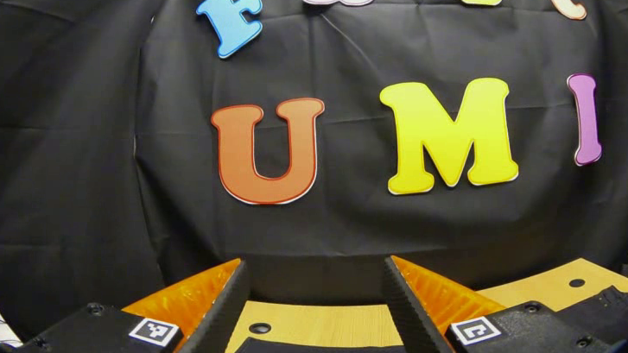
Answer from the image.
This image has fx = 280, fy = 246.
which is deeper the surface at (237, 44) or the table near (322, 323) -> It's the surface at (237, 44).
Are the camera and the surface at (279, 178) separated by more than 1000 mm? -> no
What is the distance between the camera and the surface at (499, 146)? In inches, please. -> The surface at (499, 146) sits about 22.2 in away.
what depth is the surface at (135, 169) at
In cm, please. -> The camera is 71.0 cm from the surface at (135, 169).
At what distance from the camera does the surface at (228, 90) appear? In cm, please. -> About 72.9 cm.
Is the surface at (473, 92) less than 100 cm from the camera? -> yes
